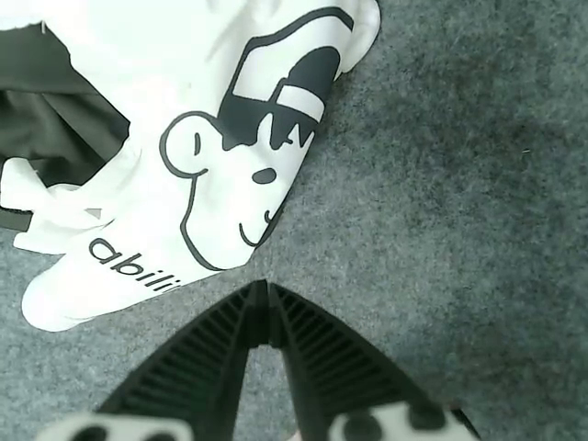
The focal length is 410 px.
Tell which is farther away: the dark garment at (55, 120) or the spot at pixel (374, 303).
(A) the dark garment at (55, 120)
(B) the spot at pixel (374, 303)
-> B
What's the distance from my viewpoint to the spot at pixel (243, 226)?
(A) 7.6 in
(B) 5.1 in
-> A
What is the distance between the camera and the spot at pixel (282, 181)?
(A) 7.3 in
(B) 11.3 in
(C) 17.5 in
-> A
Is the spot at pixel (555, 310) further away from the camera than the spot at pixel (182, 265)?
(A) No
(B) Yes
-> B
Can you tell how far the spot at pixel (503, 50) is from the camera?
(A) 8.3 in
(B) 11.7 in
(C) 16.6 in
(D) 23.5 in
-> A
If I'm looking through this camera, how far away is the spot at pixel (491, 54)?
(A) 8.3 in
(B) 5.5 in
(C) 2.4 in
(D) 3.6 in
-> A
If you measured straight from the dark garment at (55, 120) to the spot at pixel (374, 303) with a ruler, what would you get?
(A) 2.1 in
(B) 4.9 in
(C) 3.2 in
(D) 7.5 in
-> D
